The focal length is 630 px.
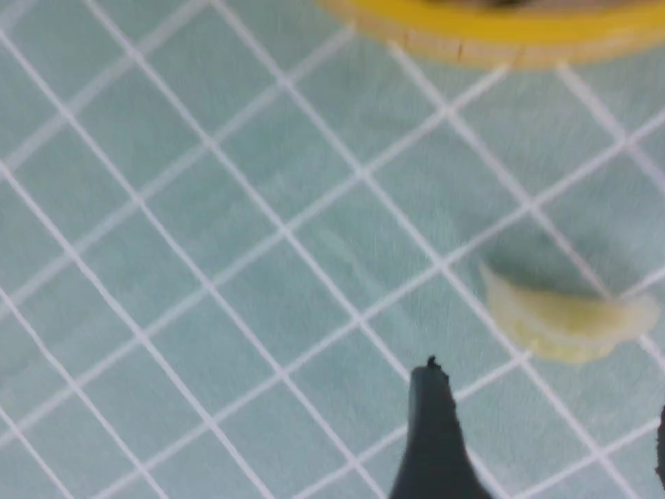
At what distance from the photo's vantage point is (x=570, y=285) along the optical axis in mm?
238

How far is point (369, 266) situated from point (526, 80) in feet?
0.292

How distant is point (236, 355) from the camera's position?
261 millimetres

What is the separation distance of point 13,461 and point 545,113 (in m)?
0.274

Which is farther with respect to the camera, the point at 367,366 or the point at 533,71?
the point at 367,366

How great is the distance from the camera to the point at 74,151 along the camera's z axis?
0.853ft

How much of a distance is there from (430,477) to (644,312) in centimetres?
18.4

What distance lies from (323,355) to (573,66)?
0.143 metres

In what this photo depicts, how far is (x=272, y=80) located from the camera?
0.802 ft

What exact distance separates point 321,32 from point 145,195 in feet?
0.315

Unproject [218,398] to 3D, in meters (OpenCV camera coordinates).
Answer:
(-0.049, 0.064, 0.265)

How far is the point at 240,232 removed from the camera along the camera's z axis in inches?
9.99

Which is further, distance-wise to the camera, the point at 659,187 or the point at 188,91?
the point at 188,91

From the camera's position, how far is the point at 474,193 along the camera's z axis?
9.42 inches

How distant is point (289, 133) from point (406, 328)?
90 mm

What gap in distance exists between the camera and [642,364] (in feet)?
0.783

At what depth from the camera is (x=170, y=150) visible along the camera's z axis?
25.4 centimetres

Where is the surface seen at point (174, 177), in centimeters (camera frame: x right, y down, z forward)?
(-6.5, -3.0, 25.5)

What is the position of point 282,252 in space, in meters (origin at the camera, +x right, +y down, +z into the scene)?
(-0.020, 0.001, 0.252)

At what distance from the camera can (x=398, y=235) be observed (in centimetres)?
24.5
